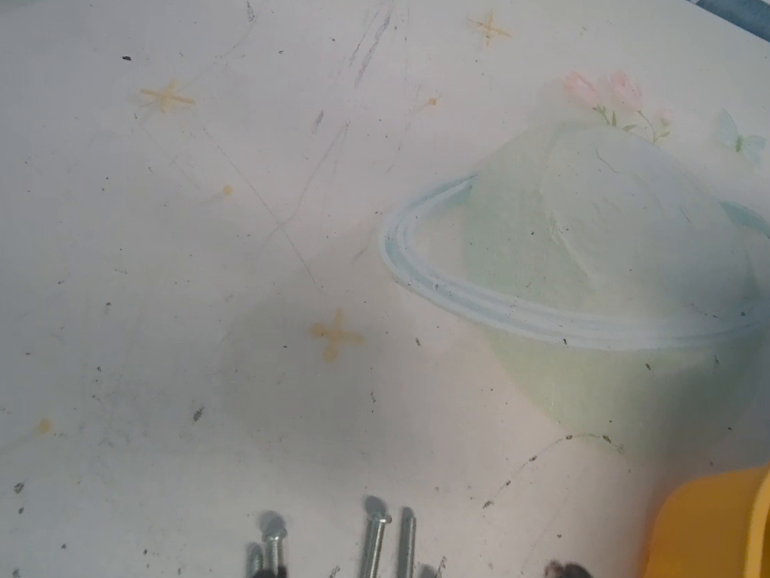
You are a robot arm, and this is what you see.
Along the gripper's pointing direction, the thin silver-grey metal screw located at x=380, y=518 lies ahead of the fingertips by 70 millimetres.
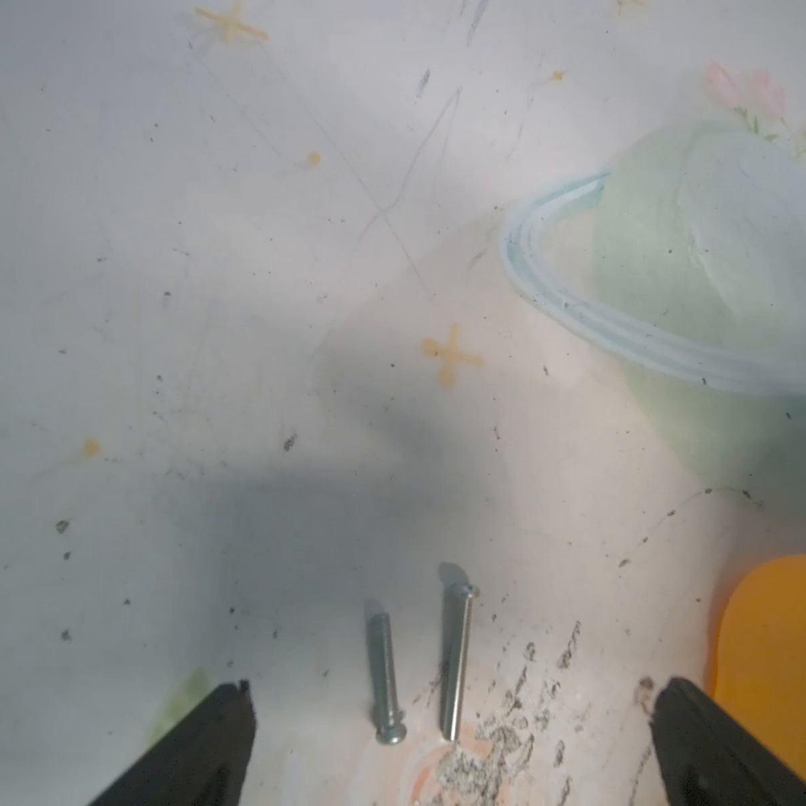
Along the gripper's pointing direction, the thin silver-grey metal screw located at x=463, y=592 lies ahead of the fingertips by 49 millimetres.
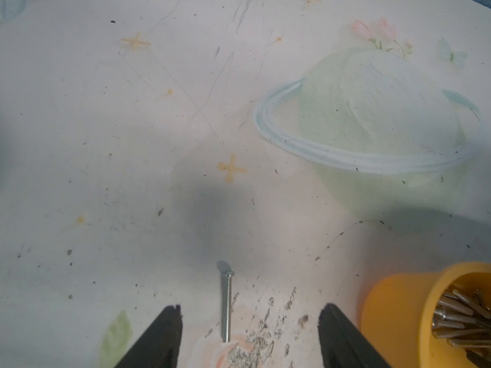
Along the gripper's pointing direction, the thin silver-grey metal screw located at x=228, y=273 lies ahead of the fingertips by 56 millimetres.
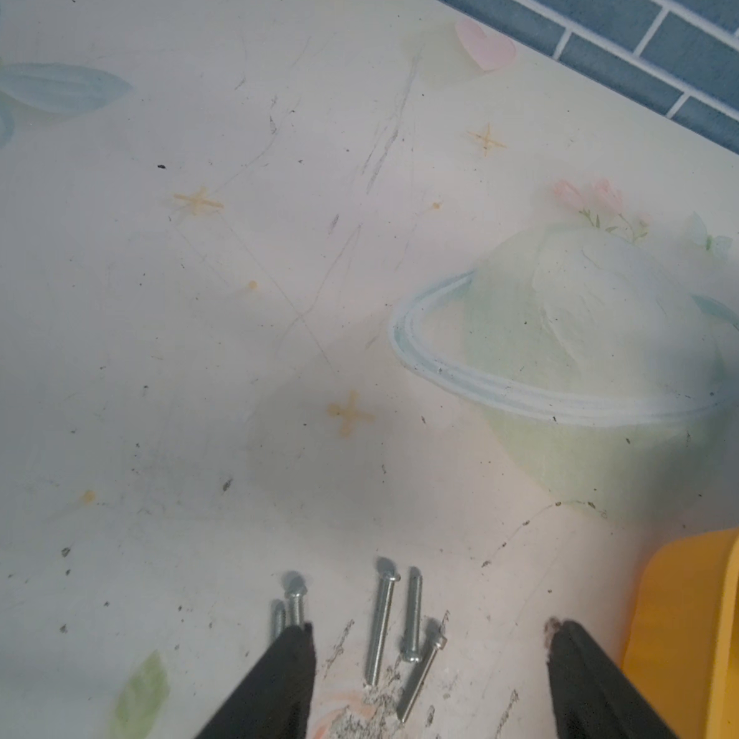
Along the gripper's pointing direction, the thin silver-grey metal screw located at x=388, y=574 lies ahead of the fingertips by 74 millimetres.
